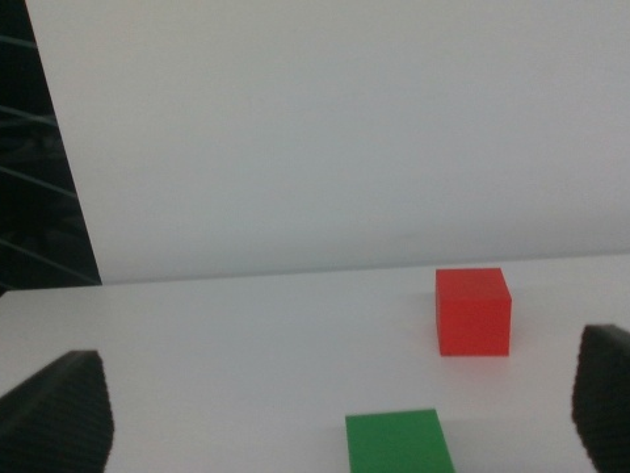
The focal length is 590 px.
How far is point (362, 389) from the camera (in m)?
0.420
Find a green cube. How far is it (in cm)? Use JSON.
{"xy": [395, 442], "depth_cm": 30.3}
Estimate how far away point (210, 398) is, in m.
0.423
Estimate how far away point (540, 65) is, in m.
0.545
